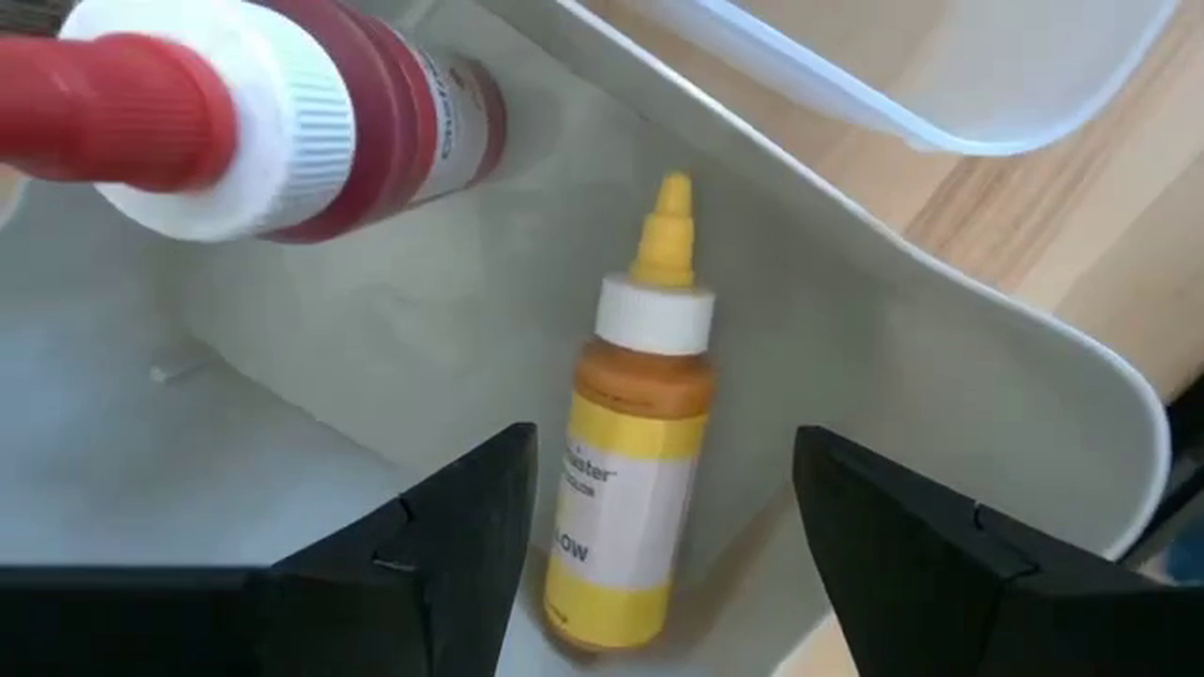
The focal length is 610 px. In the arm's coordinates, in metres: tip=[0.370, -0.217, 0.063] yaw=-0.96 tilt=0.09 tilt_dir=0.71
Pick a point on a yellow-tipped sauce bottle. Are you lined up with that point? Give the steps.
Yellow-tipped sauce bottle: at (642, 378)
Spot straight below the gripper: (653, 392)
Offset right in the image ≈ -0.003 m
Offset up in the image ≈ 0.003 m
Image right, in the arm's axes = (cos(yaw), sin(yaw)) = (cos(-0.96), sin(-0.96)) = (0.574, -0.819)
Image up, in the arm's axes = (-sin(yaw), cos(yaw)) = (0.819, 0.574)
Move = offset right · image right + offset up · image up = -0.003 · (0.574, -0.819) + 0.003 · (0.819, 0.574) = (0.001, 0.004) m
Target = tip + move = (0.370, -0.217) + (0.001, 0.004) = (0.371, -0.213) m
Distance to move = √(0.001² + 0.004²) = 0.004 m
Lined up (within 0.02 m)? 0.004 < 0.02, so yes
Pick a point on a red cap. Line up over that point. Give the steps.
Red cap: at (119, 115)
Spot straight below the gripper: (653, 392)
Offset right in the image ≈ -0.056 m
Offset up in the image ≈ 0.053 m
Image right, in the arm's axes = (cos(yaw), sin(yaw)) = (cos(-0.96), sin(-0.96)) = (0.574, -0.819)
Image up, in the arm's axes = (-sin(yaw), cos(yaw)) = (0.819, 0.574)
Move = offset right · image right + offset up · image up = -0.056 · (0.574, -0.819) + 0.053 · (0.819, 0.574) = (0.011, 0.076) m
Target = tip + move = (0.370, -0.217) + (0.011, 0.076) = (0.381, -0.141) m
Distance to move = √(0.011² + 0.076²) = 0.077 m
Lined up before moving (within 0.02 m)? 0.077 ≥ 0.02, so no
